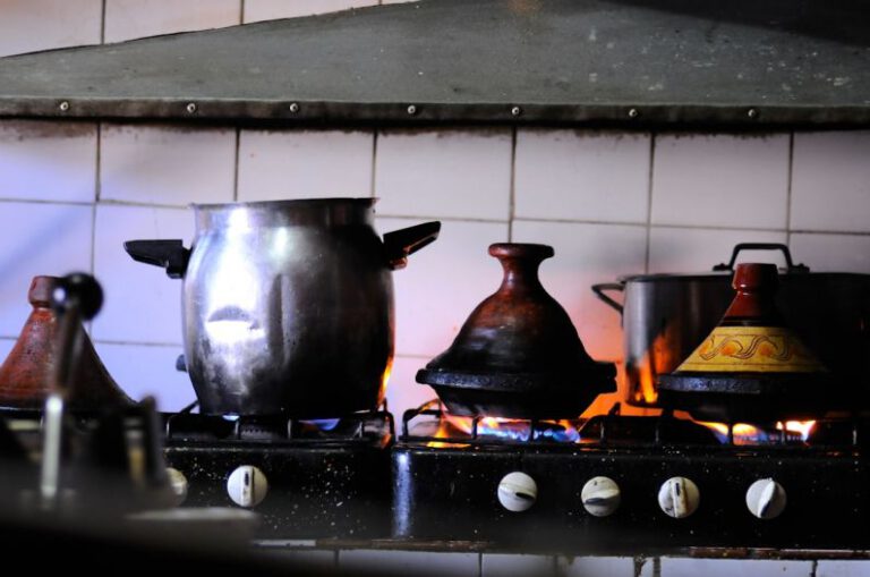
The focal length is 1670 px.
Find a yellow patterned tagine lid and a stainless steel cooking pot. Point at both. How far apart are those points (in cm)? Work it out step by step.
Yellow patterned tagine lid: at (752, 332), depth ≈ 168.5 cm
Stainless steel cooking pot: at (288, 305), depth ≈ 168.2 cm
Gap across the image ≈ 46.9 cm
Depth gap = 168.5 − 168.2 = 0.3 cm
Distance = √(gap across the image² + depth gap²) = √(46.9² + 0.3²) = 46.9 cm
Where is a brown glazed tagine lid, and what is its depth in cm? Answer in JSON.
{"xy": [519, 351], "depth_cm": 169.4}
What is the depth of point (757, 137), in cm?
206.8
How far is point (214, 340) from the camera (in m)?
1.699
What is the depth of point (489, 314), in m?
1.735
